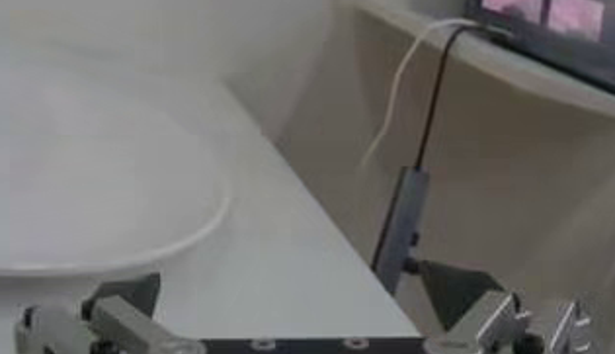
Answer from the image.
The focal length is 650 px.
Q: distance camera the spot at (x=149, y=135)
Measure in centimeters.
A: 50.2 centimeters
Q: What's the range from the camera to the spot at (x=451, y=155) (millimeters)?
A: 966 millimeters
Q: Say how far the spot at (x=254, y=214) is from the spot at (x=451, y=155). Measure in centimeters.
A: 54.1 centimeters
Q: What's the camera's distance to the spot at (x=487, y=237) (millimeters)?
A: 1061 millimeters
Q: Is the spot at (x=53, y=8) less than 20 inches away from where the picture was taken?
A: No
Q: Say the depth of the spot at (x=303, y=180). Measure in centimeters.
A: 92.3 centimeters
